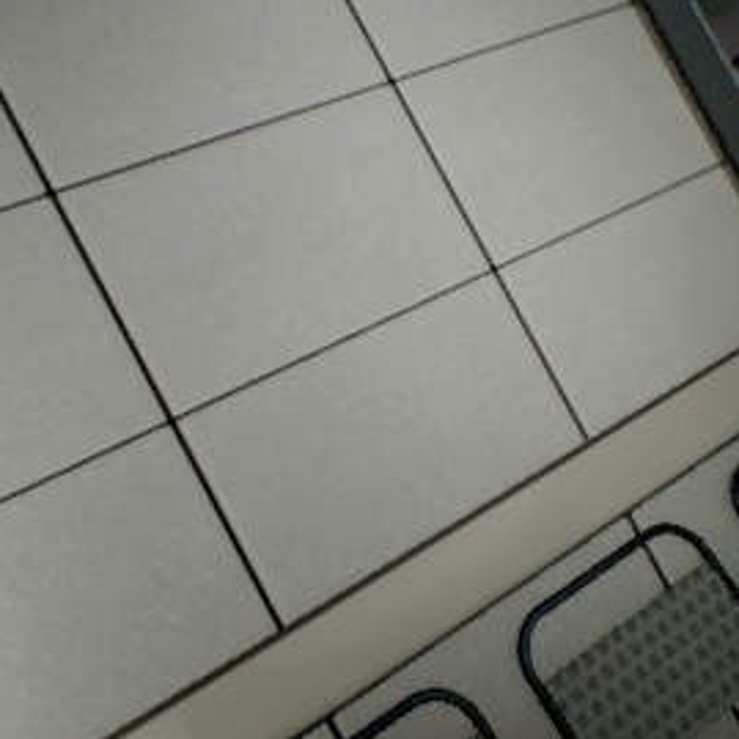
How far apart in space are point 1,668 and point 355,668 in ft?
2.00

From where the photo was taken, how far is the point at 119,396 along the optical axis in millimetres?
1607

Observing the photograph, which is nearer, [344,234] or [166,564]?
[166,564]

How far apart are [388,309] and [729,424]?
87 centimetres

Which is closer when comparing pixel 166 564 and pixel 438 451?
pixel 166 564

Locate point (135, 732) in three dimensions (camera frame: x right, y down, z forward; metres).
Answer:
(-0.39, 0.60, 1.42)

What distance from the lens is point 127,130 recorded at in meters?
1.76

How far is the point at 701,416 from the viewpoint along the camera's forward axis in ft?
6.74

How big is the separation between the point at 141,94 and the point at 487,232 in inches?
31.6

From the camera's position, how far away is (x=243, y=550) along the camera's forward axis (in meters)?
1.62

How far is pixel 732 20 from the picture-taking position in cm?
487

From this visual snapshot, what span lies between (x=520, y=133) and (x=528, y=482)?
2.80ft

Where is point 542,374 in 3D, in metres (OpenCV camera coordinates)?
(0.38, 0.02, 1.98)

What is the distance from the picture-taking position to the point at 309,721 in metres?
1.53

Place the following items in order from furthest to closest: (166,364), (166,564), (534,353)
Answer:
(534,353), (166,364), (166,564)

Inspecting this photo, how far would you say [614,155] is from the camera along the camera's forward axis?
224 cm

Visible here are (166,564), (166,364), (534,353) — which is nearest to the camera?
(166,564)

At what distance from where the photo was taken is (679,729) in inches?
68.0

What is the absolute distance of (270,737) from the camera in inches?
58.8

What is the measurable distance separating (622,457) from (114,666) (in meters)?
1.14

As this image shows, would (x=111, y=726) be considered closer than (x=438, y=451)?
Yes

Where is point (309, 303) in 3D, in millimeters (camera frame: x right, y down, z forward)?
(-126, -129, 1806)

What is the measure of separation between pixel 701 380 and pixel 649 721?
0.79 m
